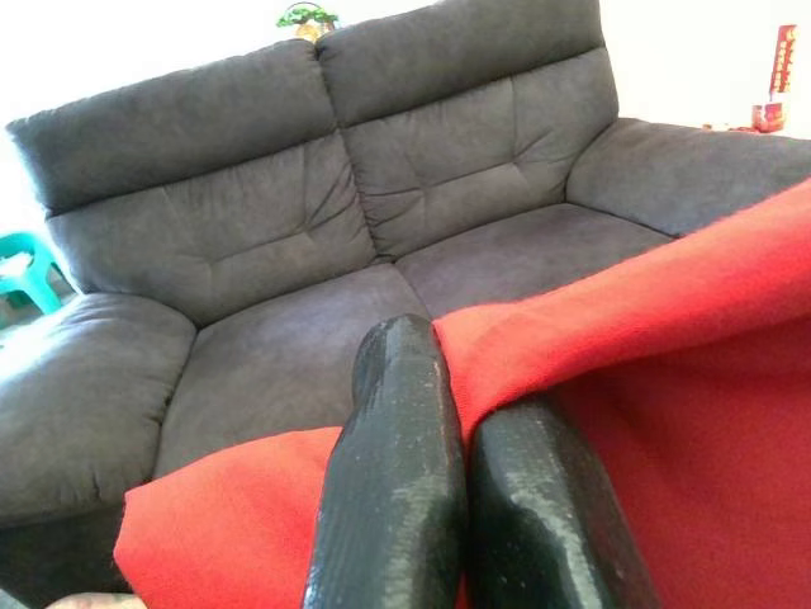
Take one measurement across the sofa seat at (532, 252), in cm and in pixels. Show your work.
Real span ≈ 42.0 cm
Endpoints: (414, 289), (631, 222)
Span in pixels = √((631 - 414)² + (289 - 222)²) = 227 px
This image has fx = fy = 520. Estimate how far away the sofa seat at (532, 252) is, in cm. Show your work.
Distance from the camera = focal length · real span / span in pixels = 520 · 42.0 / 227 = 96.2 cm
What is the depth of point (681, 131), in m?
1.019
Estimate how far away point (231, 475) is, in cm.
9.3
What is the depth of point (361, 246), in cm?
111.8
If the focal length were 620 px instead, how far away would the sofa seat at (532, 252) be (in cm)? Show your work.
Distance from the camera = focal length · real span / span in pixels = 620 · 42.0 / 227 = 114.7 cm
